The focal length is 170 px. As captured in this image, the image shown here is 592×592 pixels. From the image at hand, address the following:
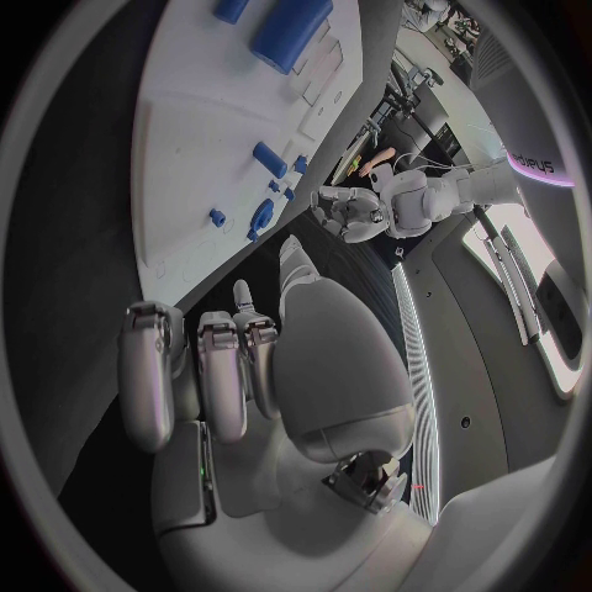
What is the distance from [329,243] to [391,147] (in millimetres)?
1099

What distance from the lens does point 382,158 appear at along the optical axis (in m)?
1.391

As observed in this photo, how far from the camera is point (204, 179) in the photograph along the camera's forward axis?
4.47 inches

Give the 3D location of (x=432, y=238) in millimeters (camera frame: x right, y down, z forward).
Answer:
(2365, -779, 2135)

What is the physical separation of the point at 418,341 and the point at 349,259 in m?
1.122

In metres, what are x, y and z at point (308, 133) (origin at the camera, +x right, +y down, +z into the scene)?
(0.029, -0.221, 0.229)

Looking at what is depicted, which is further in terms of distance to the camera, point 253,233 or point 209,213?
point 253,233

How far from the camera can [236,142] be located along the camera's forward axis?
0.116m

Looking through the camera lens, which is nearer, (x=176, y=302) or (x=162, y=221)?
(x=162, y=221)

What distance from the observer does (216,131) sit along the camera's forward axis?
0.091 m

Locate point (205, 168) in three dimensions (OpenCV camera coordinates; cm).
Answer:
(-6.9, -8.2, 10.7)

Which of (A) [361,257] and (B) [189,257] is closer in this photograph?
(B) [189,257]

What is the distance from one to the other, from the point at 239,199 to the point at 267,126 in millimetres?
81

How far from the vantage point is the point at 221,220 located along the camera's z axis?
157 mm

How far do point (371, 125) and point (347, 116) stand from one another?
3.932 ft

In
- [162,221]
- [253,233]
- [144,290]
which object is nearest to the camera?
[162,221]

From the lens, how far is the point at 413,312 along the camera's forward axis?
185.6cm

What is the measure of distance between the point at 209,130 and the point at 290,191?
0.291 meters

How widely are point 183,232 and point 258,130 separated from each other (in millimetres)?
107

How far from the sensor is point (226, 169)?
13.1 cm

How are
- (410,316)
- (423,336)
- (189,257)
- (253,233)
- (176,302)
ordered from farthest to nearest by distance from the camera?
(410,316), (423,336), (253,233), (176,302), (189,257)

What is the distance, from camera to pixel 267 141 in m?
0.153

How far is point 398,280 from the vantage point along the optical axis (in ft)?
8.148
